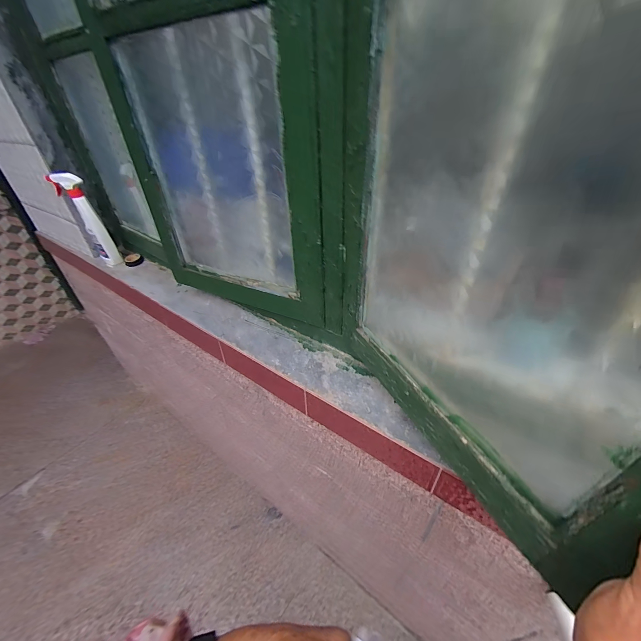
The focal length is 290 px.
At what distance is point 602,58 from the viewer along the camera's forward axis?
243mm

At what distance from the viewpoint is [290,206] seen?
444 millimetres

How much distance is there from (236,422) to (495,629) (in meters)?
0.730

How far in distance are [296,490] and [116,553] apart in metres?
0.871

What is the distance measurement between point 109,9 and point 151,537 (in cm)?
156.0

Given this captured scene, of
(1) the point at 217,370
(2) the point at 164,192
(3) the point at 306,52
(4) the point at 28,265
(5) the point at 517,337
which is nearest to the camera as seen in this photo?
(3) the point at 306,52

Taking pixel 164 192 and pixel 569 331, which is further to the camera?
pixel 164 192

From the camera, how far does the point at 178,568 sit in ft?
3.541

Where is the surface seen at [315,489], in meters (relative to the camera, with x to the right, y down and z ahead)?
(-0.013, 0.427, 0.743)

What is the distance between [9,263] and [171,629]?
2536 millimetres

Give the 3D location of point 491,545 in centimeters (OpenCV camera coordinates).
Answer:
(24.9, 32.9, 42.8)

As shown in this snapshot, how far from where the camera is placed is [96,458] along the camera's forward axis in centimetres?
146.8

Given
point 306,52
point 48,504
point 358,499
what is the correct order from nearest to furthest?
point 306,52
point 358,499
point 48,504

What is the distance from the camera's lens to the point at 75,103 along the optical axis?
694 mm

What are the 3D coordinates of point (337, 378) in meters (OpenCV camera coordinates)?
(0.031, 0.103, 0.523)

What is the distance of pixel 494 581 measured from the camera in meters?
0.474

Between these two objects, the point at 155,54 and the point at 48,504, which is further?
the point at 48,504

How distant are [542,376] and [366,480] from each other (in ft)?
1.139

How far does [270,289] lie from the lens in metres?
0.576

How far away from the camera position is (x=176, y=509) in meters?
1.252

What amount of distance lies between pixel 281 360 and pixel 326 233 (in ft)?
0.842

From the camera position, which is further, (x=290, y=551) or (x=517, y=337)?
(x=290, y=551)

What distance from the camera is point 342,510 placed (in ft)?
2.364
